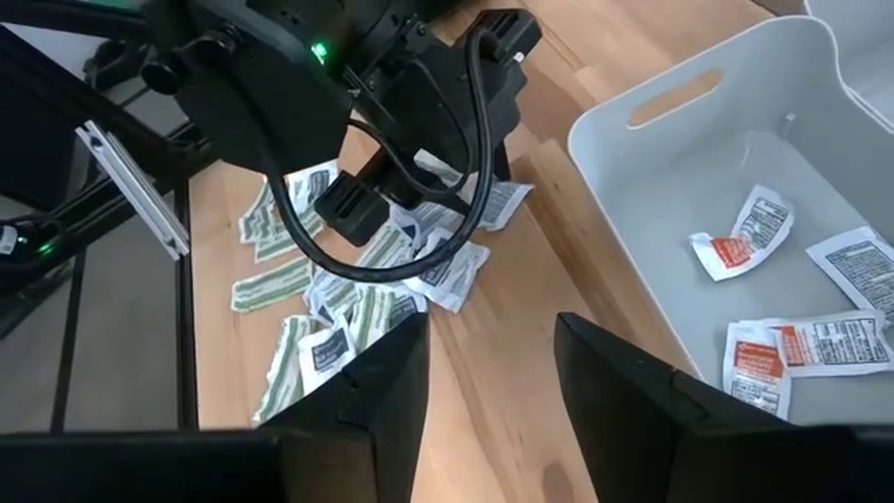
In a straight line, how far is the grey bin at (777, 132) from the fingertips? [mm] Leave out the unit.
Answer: 270
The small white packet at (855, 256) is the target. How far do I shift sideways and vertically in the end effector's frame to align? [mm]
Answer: right by 201 / down by 31
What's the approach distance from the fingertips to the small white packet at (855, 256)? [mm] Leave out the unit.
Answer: 126
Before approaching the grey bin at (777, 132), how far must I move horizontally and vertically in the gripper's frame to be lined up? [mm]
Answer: right by 189 / up by 26
